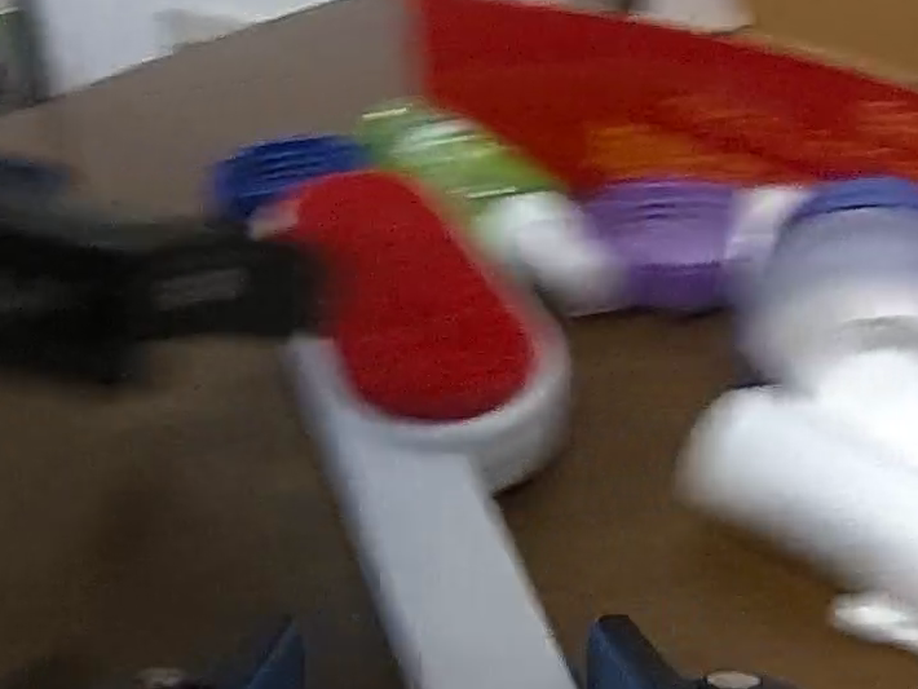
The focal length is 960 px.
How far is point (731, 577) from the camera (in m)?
0.194
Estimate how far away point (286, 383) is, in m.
0.259
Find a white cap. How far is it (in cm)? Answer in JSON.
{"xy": [539, 238], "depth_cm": 26.7}
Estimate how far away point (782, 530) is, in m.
0.184
